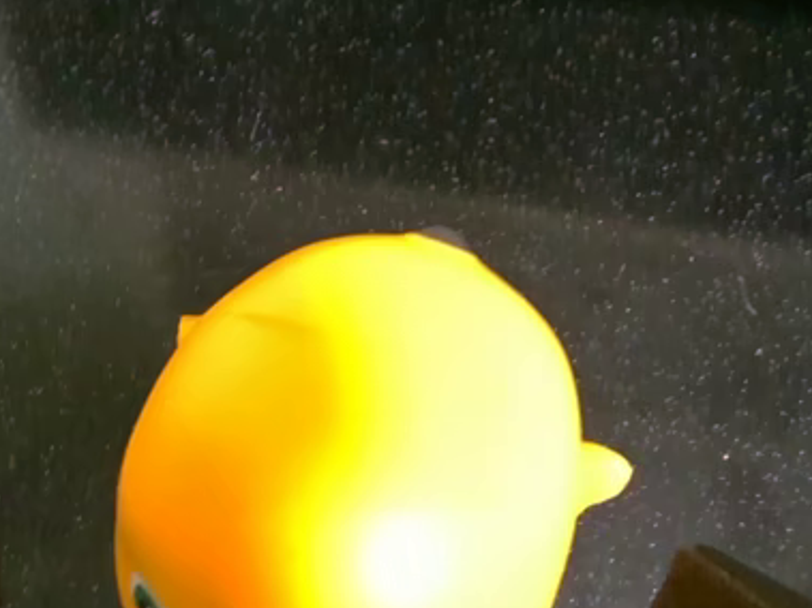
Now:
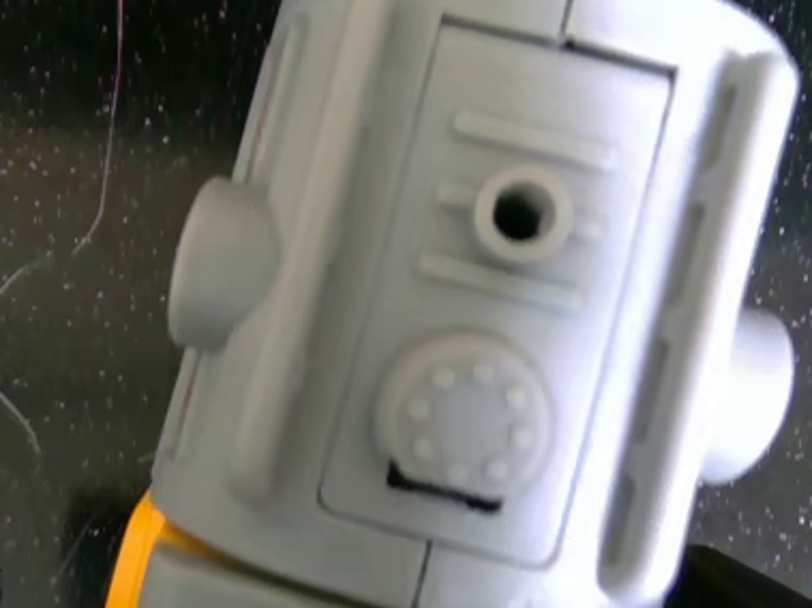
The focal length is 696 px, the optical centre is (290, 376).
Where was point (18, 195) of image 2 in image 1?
out of view
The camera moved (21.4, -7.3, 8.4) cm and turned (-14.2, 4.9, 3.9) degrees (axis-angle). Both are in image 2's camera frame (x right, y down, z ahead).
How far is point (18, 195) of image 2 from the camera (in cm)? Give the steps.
Same point in image 1: out of view, so can't triangulate
Estimated depth ~ 11.8 cm
